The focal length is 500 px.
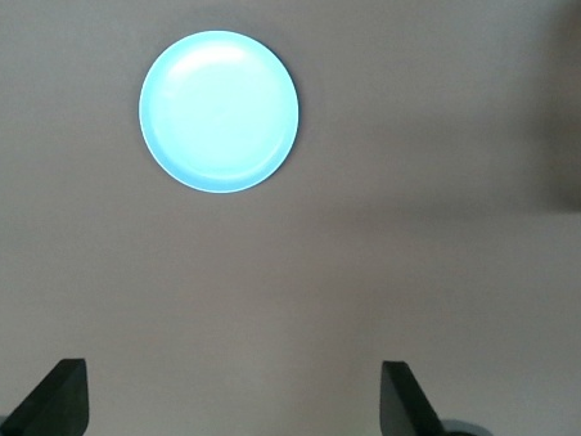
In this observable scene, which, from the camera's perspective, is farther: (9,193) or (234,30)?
(9,193)

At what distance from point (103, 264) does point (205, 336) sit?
16.4cm

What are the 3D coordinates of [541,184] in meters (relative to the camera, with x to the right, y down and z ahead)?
(0.298, -0.040, 0.605)

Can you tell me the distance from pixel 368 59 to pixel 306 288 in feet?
0.95

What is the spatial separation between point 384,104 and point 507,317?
0.32 metres

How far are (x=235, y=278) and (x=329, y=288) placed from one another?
12.1 centimetres

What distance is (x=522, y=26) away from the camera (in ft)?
1.82

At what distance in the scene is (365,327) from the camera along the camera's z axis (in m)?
0.66

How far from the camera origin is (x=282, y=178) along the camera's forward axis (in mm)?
604

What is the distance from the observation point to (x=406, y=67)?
1.862 feet

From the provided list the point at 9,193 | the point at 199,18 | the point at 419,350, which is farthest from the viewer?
the point at 419,350

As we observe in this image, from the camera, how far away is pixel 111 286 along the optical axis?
64.7 centimetres

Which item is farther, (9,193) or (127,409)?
(127,409)

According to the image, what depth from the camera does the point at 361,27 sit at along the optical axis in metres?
0.56

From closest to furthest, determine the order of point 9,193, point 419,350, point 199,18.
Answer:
1. point 199,18
2. point 9,193
3. point 419,350

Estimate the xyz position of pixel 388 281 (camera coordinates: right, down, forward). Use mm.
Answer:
(124, 80, 642)

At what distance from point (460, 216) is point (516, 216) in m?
0.07

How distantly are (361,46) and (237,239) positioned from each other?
0.27 m

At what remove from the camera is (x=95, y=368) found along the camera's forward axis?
0.68m

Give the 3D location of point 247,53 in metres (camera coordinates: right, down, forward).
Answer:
(-0.049, -0.186, 0.554)

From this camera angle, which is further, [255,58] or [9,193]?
[9,193]

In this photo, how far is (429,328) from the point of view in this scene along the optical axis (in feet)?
2.17

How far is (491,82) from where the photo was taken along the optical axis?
0.57m
